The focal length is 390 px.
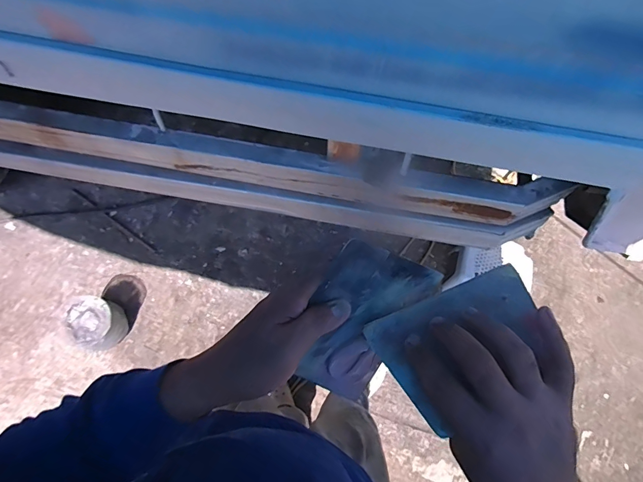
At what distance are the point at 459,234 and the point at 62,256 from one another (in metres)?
1.505

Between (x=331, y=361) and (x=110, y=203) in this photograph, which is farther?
(x=110, y=203)

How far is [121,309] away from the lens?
1450 millimetres

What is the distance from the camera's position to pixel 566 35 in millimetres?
366

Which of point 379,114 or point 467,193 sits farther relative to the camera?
point 467,193

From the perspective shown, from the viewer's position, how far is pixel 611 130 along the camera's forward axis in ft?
1.486

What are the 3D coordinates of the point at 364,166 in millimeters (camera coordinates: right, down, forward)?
(85, -145, 758)

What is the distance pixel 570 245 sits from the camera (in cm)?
171.8

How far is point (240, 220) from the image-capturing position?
1.690 metres

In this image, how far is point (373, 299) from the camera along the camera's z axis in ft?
1.065

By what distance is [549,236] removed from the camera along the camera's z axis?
1.729 m

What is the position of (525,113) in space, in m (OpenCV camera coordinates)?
(0.237, -0.149, 0.454)

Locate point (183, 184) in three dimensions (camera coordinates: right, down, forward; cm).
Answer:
(-34.3, -14.1, 96.8)

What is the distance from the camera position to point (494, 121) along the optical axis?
47.3 cm

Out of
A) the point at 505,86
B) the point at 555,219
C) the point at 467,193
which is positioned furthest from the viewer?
the point at 555,219

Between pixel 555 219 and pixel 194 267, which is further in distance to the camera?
pixel 555 219

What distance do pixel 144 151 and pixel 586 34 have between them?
0.773 meters

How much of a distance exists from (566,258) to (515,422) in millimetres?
1743

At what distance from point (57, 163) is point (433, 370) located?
106.0 cm

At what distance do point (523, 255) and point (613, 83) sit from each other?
1250mm

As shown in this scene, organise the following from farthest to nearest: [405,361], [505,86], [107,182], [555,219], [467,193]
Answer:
[555,219], [107,182], [467,193], [505,86], [405,361]

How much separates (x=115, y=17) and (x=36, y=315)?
1415 millimetres

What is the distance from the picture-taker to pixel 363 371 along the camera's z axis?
1.130ft
